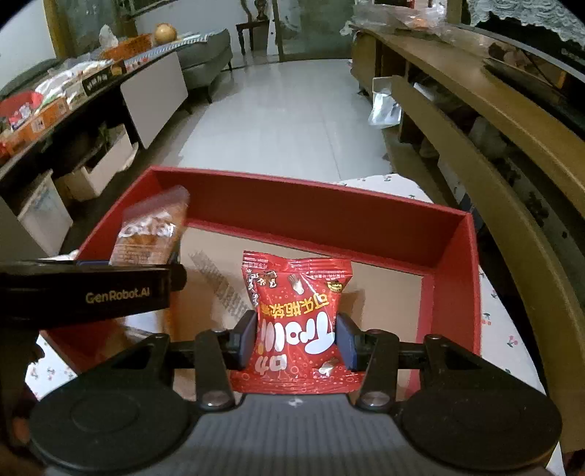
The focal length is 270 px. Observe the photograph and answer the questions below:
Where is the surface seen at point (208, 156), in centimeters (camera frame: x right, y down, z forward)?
(-31.7, -35.3, 91.1)

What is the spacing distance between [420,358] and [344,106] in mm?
1248

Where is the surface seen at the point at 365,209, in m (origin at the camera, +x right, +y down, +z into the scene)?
(0.050, -0.032, 0.190)

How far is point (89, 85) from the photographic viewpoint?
463mm

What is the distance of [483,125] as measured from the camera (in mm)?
259

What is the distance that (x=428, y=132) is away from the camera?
0.39m

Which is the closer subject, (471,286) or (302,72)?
(471,286)

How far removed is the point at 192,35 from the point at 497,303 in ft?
5.65

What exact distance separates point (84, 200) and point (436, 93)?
2.920 ft

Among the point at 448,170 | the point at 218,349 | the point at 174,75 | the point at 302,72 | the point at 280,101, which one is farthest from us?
the point at 302,72

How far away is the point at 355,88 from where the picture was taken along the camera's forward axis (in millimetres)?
1280

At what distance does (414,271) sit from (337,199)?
0.09 m

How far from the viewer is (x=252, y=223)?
245 mm

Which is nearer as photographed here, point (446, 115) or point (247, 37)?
point (446, 115)

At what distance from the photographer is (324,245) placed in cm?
23.5

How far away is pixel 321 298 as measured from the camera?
0.14 m

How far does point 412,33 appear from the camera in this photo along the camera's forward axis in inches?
22.91
